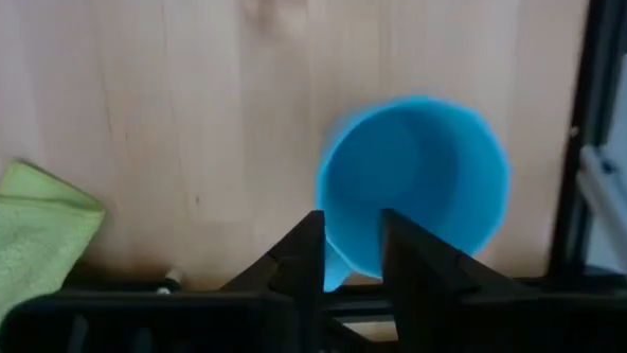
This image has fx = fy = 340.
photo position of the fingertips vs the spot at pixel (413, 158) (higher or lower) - lower
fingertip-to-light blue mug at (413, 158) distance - 14.1 cm
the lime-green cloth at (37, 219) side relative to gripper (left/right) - left
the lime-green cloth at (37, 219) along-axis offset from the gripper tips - 10.0 cm
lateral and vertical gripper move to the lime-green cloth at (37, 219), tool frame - left: 19.1 cm / down: 5.4 cm
